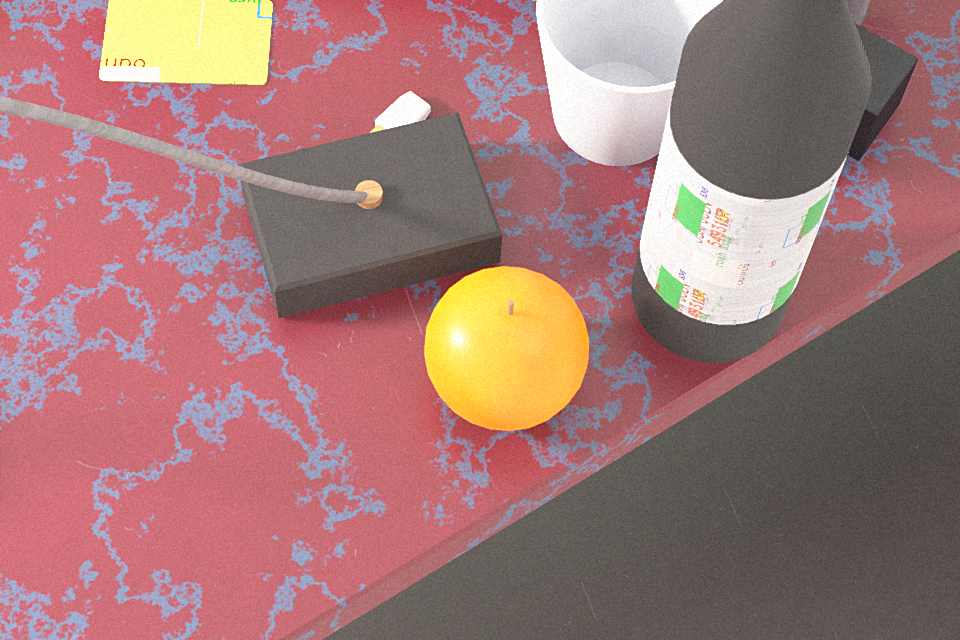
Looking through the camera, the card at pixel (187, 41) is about 94.2 cm away.
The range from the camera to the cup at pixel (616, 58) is 93.8 cm.
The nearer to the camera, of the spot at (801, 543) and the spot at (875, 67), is the spot at (875, 67).
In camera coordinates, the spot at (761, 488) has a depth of 184.4 cm.
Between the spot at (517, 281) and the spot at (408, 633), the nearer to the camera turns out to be the spot at (517, 281).
